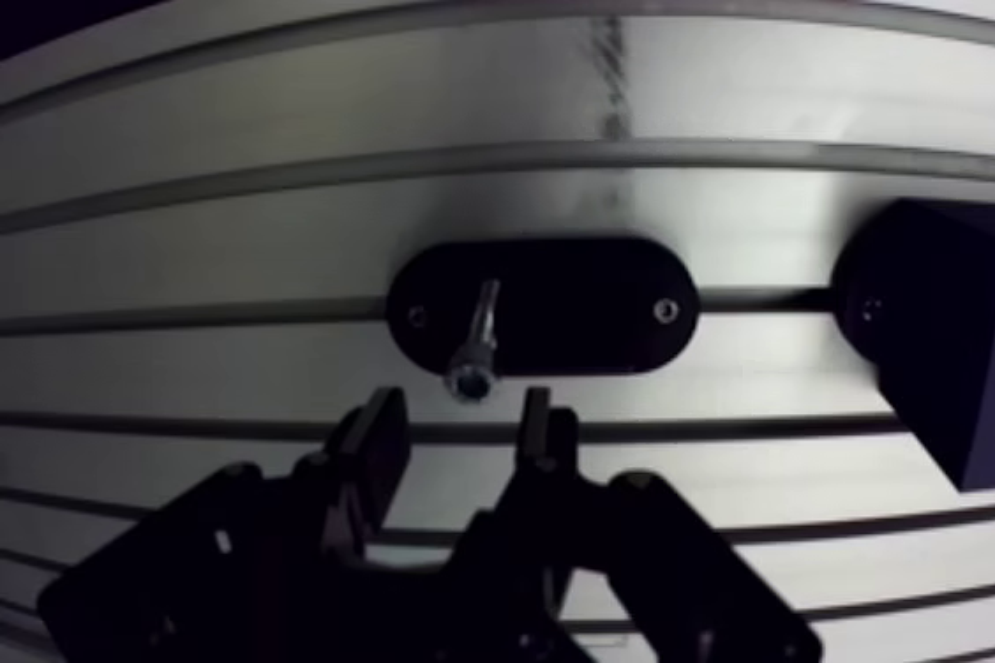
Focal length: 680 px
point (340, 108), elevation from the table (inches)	0
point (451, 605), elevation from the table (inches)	6
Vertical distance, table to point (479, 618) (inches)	6
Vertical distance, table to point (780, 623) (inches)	6
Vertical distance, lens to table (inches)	9
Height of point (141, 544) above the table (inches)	5
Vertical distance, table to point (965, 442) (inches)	3
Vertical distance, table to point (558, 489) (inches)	4
